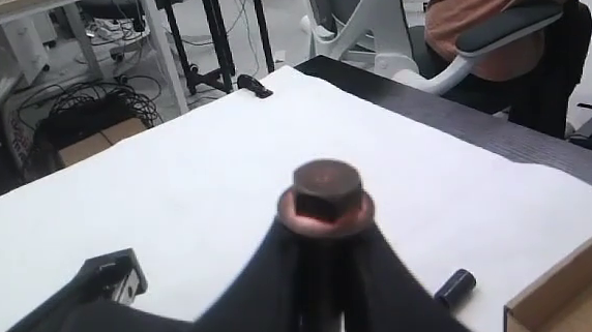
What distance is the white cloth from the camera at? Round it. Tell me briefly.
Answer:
Depth: 58 cm.
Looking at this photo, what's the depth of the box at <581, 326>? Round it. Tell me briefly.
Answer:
Estimated at 37 cm.
